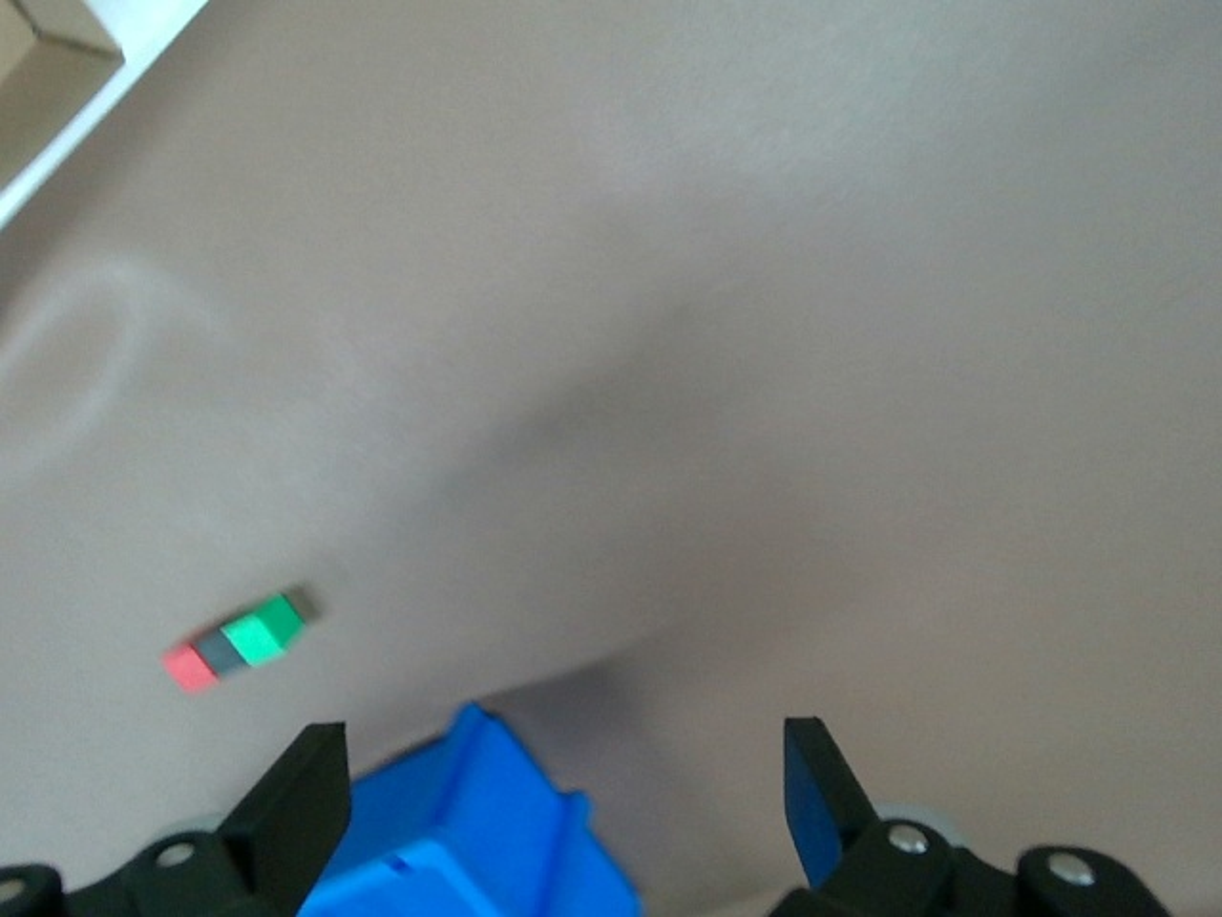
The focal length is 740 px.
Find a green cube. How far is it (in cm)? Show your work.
Pixel: (260, 635)
Edge pixels: (251, 608), (281, 654)
Span in pixels = √((281 − 251)² + (654 − 608)²) = 55 px
True span ≈ 4.3 cm
Distance = focal length × true span / span in pixels = 740 × 4.3 / 55 = 57.9 cm
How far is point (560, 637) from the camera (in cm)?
57.2
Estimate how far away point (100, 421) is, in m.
0.552
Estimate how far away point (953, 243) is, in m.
0.436
